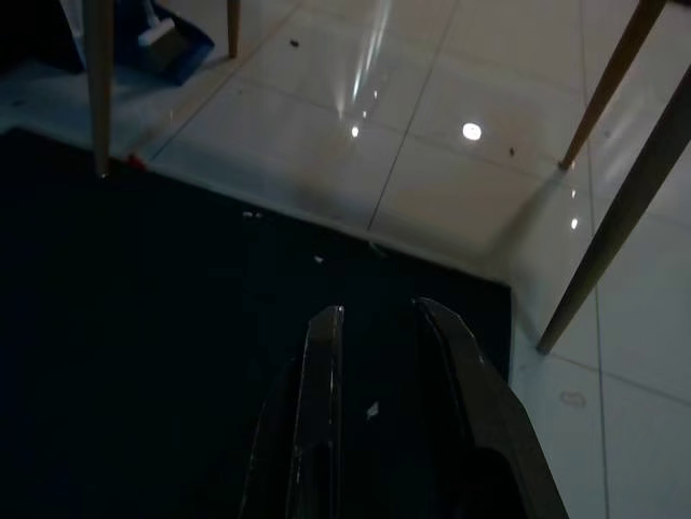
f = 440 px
Operator: Quick one: depth of the spot at pixel [474, 399]?
a: 9.8 inches b: 2.9 inches c: 6.5 inches d: 4.3 inches
Robot: b
Operator: distance camera the spot at pixel [533, 375]
a: 7.2 inches b: 12.2 inches c: 20.7 inches d: 35.0 inches
Robot: d
Operator: Estimate the distance from the camera to the spot at pixel [567, 385].
a: 34.8 inches b: 71.7 inches
Robot: a
Operator: What distance is there between the spot at pixel [646, 29] and the spot at pixel [533, 375]?
a: 7.2 inches b: 3.6 inches c: 14.4 inches d: 29.0 inches
Robot: d
Operator: distance from camera to the spot at pixel [220, 205]?
a: 61.1 inches b: 41.1 inches
Robot: b
Operator: Let me check the distance from the spot at pixel [474, 399] to the spot at pixel [454, 367].
Robot: 0.3 inches
Operator: Let me know the depth of the spot at pixel [646, 29].
a: 62.7 inches b: 35.4 inches
Robot: b
Operator: please estimate depth for the spot at pixel [322, 409]
a: 7.2 inches b: 4.5 inches c: 1.8 inches d: 2.8 inches
Robot: d
